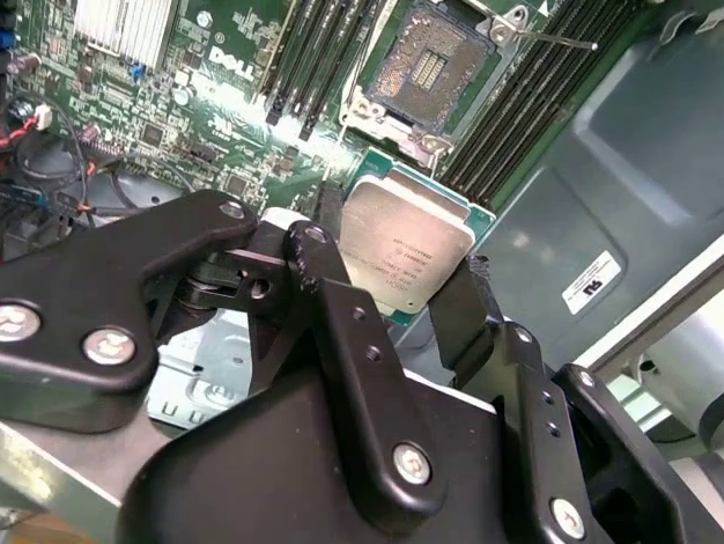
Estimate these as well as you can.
farther from viewpoint the cpu near column 408, row 247 vs the spot at pixel column 224, row 389 - the spot at pixel column 224, row 389
the spot at pixel column 549, row 294 depth value - 232mm
viewer distance to the spot at pixel column 165, row 397 - 305mm
camera-to-spot at pixel column 420, row 140 distance - 277mm
distance from camera to the spot at pixel column 156, row 89 - 267mm
the spot at pixel column 88, row 167 z distance from camera - 290mm
the spot at pixel column 714, row 396 camera range - 313mm
